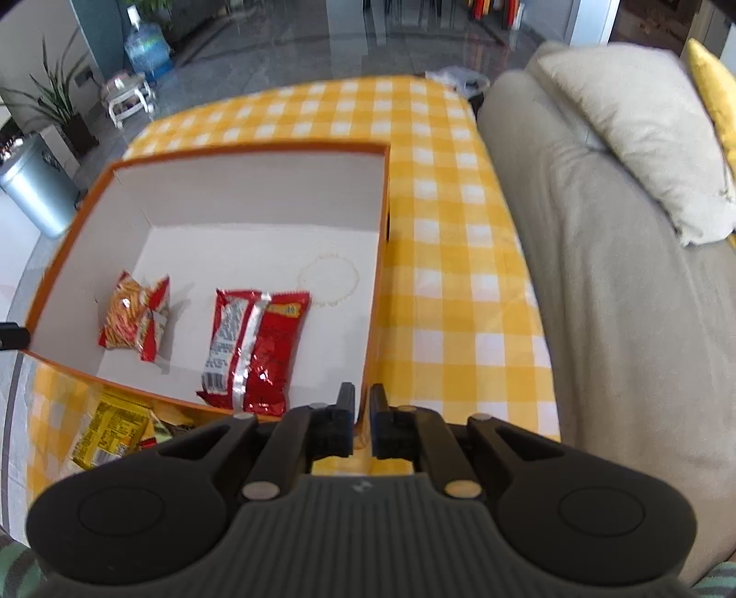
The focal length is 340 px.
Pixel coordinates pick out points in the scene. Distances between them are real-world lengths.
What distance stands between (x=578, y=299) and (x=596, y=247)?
77mm

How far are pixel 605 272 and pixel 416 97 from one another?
38.1 centimetres

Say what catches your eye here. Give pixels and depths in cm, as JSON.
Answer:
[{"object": "beige sofa", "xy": [621, 276], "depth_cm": 34.8}, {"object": "box", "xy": [253, 253], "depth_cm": 34.0}]

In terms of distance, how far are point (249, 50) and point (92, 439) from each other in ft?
7.19

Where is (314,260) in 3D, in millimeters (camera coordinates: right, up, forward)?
(-47, 49, 333)

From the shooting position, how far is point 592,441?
0.33m

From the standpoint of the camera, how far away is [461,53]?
4.758 ft

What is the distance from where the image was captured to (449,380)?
0.28 m

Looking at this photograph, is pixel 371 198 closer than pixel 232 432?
No

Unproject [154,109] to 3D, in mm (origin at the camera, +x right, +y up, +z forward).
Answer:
(-1084, 1043, 1321)

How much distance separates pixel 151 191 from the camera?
0.30 metres

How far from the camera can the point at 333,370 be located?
0.28m

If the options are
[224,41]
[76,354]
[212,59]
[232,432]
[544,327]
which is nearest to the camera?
[232,432]

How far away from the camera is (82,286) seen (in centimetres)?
25.6

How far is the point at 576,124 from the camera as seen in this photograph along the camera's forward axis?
463 mm

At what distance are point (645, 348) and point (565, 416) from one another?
0.14m

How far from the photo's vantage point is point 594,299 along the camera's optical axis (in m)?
0.37

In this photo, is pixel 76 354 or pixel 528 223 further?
pixel 528 223
